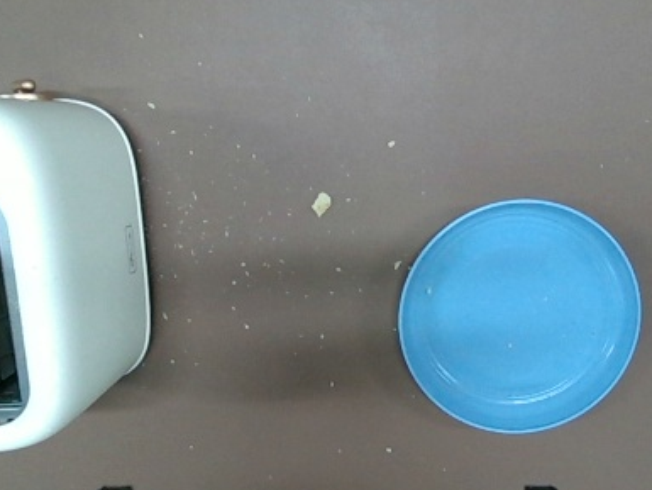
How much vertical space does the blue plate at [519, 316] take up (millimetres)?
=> 17
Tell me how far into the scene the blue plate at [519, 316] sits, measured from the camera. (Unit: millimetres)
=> 556
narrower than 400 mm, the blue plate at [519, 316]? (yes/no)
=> Yes.
